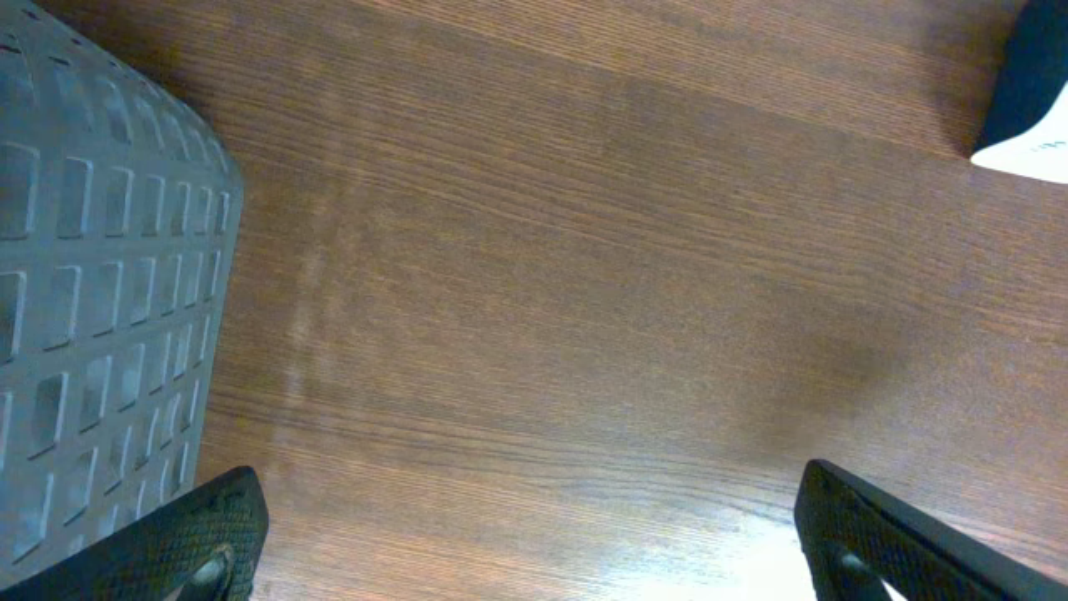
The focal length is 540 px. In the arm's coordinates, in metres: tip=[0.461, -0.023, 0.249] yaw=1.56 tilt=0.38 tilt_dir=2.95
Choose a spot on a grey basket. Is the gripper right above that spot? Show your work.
Grey basket: at (120, 181)
Spot straight below the gripper: (506, 319)
Gap right in the image: about -0.148 m
Gap up in the image: about 0.068 m
Image right, in the arm's axes = (cos(yaw), sin(yaw)) = (cos(1.56), sin(1.56)) = (0.011, 1.000)
Image up, in the arm's axes = (-sin(yaw), cos(yaw)) = (-1.000, 0.011)
Move = gap right * image right + gap up * image up = -0.148 * (0.011, 1.000) + 0.068 * (-1.000, 0.011) = (-0.070, -0.147) m
New position = tip + move = (0.461, -0.023) + (-0.070, -0.147) = (0.391, -0.170) m
Length of the move = sqrt((-0.070)^2 + (-0.147)^2) = 0.163 m
Lined up (within 0.02 m)? 0.163 >= 0.02, so no
